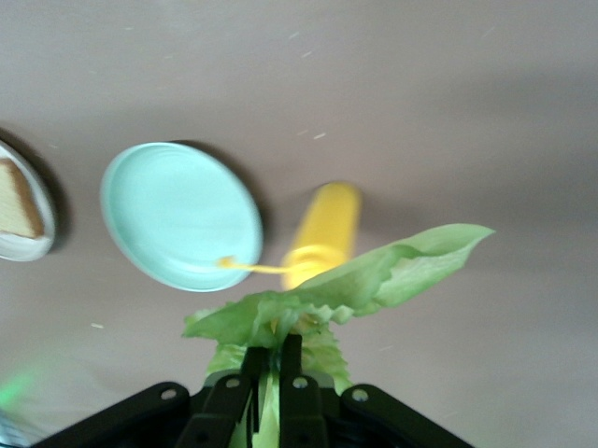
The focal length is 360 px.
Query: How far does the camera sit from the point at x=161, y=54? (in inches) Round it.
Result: About 14 inches from the camera.
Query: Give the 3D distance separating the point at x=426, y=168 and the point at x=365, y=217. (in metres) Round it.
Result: approx 0.08 metres
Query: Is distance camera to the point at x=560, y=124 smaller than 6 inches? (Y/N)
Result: N
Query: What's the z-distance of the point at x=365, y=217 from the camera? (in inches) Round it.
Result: Roughly 16 inches.
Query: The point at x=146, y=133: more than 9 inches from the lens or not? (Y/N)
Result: Y
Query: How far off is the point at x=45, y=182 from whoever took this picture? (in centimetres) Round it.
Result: That's 48 centimetres.
